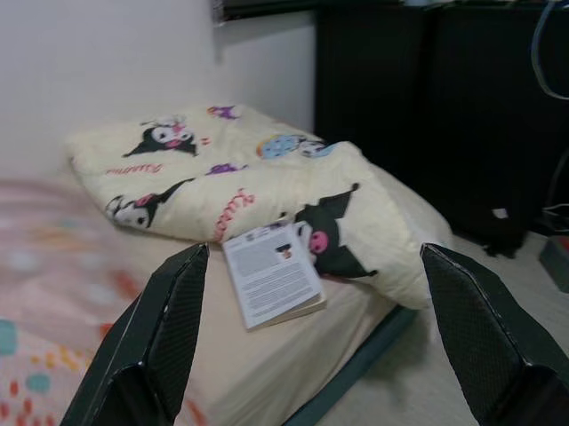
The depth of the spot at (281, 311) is 64.4 cm.
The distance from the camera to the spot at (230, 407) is 57.0 cm.
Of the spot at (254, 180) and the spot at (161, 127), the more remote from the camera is the spot at (161, 127).
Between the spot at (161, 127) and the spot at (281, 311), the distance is 79.3 cm.
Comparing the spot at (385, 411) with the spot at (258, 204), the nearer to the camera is the spot at (258, 204).
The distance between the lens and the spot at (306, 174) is 82.8 cm.
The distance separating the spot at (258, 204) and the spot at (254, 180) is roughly 6.8 cm.
